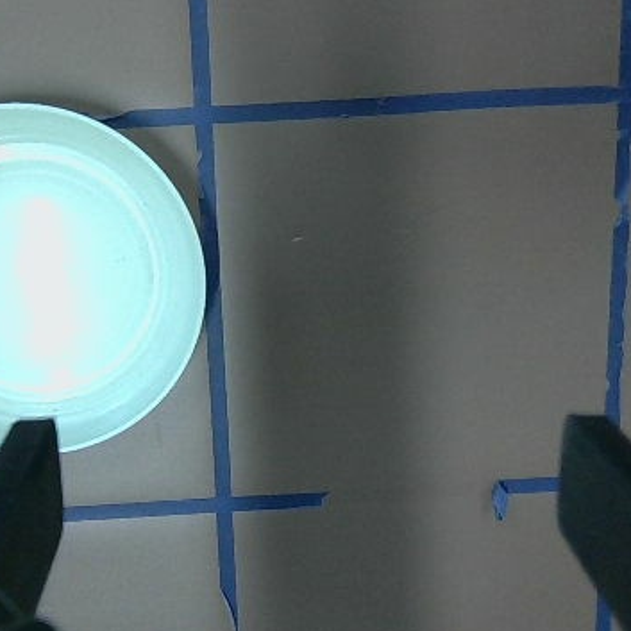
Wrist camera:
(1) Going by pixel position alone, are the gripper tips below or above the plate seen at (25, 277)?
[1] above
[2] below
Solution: 2
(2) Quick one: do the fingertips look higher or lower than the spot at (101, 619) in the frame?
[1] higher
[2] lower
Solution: 1
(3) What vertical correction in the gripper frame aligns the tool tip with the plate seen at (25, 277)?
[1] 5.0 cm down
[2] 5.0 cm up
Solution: 1
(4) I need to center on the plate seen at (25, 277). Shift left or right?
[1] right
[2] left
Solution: 2
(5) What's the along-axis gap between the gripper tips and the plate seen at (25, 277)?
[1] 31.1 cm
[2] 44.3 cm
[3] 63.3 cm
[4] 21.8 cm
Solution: 1
